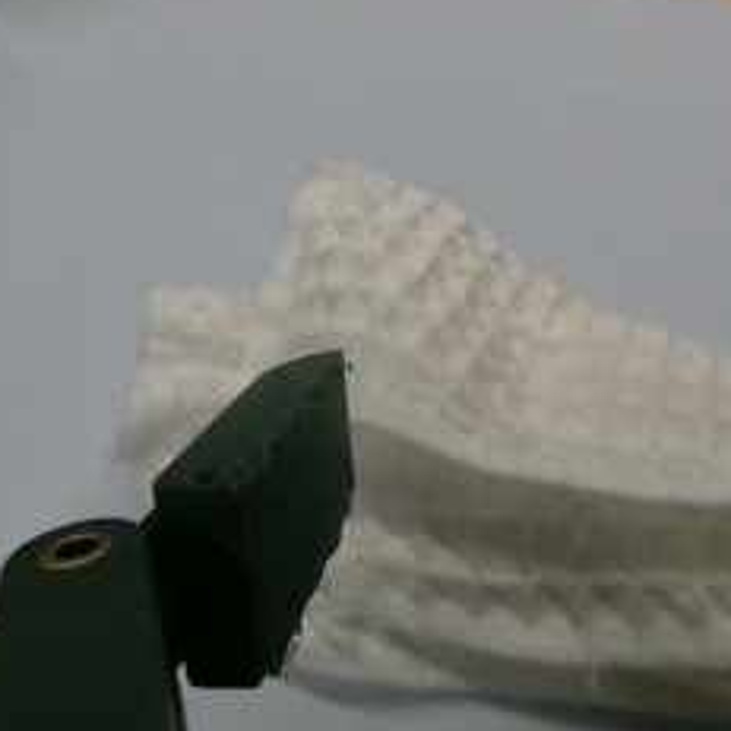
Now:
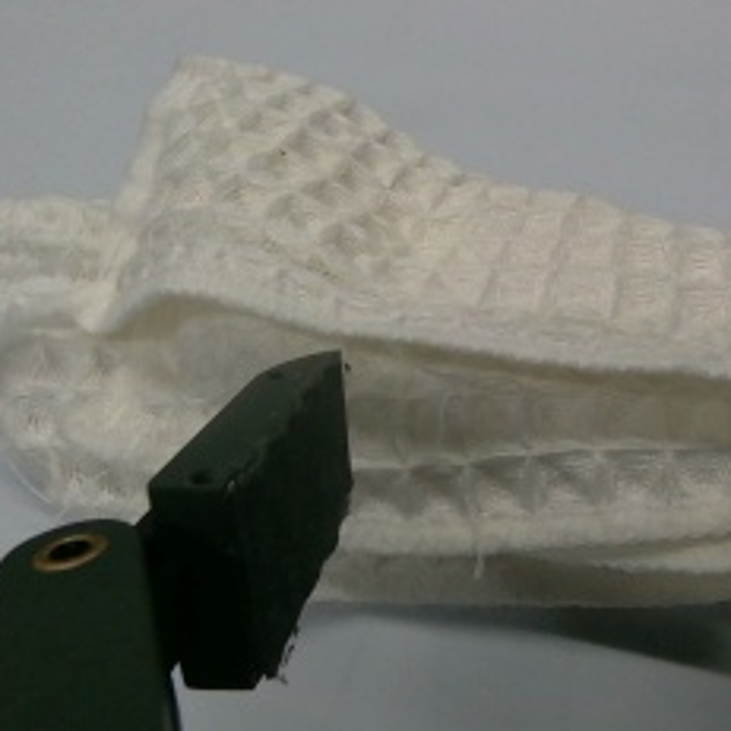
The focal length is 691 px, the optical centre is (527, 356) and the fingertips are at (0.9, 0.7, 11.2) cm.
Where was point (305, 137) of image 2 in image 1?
[437, 260]
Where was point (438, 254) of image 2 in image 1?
[552, 383]
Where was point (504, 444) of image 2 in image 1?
[615, 569]
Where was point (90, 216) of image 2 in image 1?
[234, 310]
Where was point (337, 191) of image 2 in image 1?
[464, 314]
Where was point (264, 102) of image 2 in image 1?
[401, 221]
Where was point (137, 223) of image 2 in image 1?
[277, 319]
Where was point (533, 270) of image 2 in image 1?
[639, 408]
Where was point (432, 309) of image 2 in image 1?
[559, 445]
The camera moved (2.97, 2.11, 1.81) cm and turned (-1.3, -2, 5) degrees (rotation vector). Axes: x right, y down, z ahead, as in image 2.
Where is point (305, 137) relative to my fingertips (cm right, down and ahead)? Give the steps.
In image 1: (437, 260)
Lens distortion: small
With the camera's turn undone = (437, 260) rotated by (1.3, 2, -5) degrees = (452, 252)
Disparity in x = 452 - 305 = 147 px
Pixels from centre = 452 - 527 = -75 px
Depth = (focal length * move right - pixels from centre * move ahead) / disparity = (691 * 2.97 - (-75) * 1.81) / 147 = (2052.27 - (-135.75)) / 147 = 2188.02 / 147 = 14.9 cm
Right of the camera = (x - centre x) * depth / focal length = (305 - 527) * 14.9 / 691 = -4.8 cm
Down from the camera = (y - centre y) * depth / focal length = (137 - 356) * 14.9 / 691 = -4.7 cm
From the fingertips = (right, down, depth) - fingertips = (-4.8, -4.7, 14.9) - (0.9, 0.7, 11.2) = (-5.7, -5.4, 3.7) cm
Between the fingers? no
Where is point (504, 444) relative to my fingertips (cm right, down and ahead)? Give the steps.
In image 1: (615, 569)
Lens distortion: small
With the camera's turn undone = (615, 569) rotated by (1.3, 2, -5) degrees = (657, 544)
Disparity in x = 657 - 504 = 153 px
Pixels from centre = 657 - 527 = 130 px
Depth = (focal length * move right - pixels from centre * move ahead) / disparity = (691 * 2.97 - 130 * 1.81) / 153 = (2052.27 - 235.3) / 153 = 1816.97 / 153 = 11.9 cm
Right of the camera = (x - centre x) * depth / focal length = (504 - 527) * 11.9 / 691 = -0.4 cm
Down from the camera = (y - centre y) * depth / focal length = (444 - 356) * 11.9 / 691 = 1.5 cm
From the fingertips = (right, down, depth) - fingertips = (-0.4, 1.5, 11.9) - (0.9, 0.7, 11.2) = (-1.3, 0.8, 0.7) cm
Between the fingers? maybe
